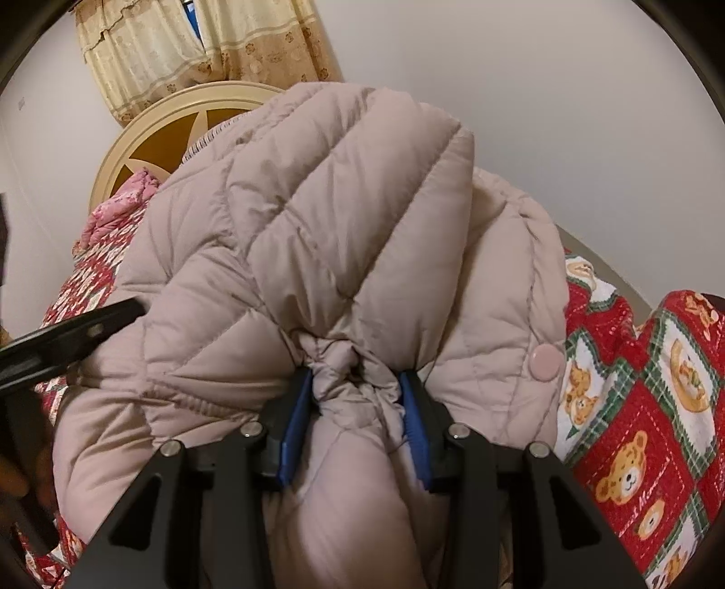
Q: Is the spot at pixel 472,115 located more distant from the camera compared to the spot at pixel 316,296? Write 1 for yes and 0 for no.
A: 1
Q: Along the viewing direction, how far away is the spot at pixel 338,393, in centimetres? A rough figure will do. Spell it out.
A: Ten centimetres.
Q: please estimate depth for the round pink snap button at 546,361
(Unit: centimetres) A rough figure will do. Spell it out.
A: Nine centimetres.
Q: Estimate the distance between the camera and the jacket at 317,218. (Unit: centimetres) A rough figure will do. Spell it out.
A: Nine centimetres.
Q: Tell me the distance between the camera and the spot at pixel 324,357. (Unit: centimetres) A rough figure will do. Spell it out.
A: Ten centimetres.
